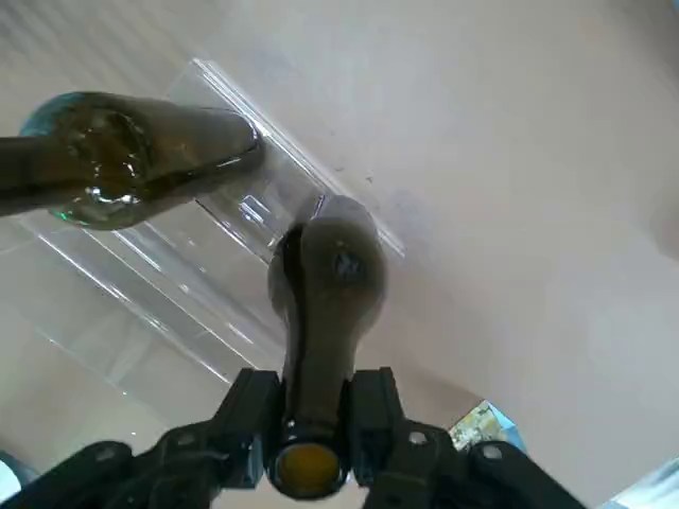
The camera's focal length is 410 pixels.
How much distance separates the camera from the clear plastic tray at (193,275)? 18.9 inches
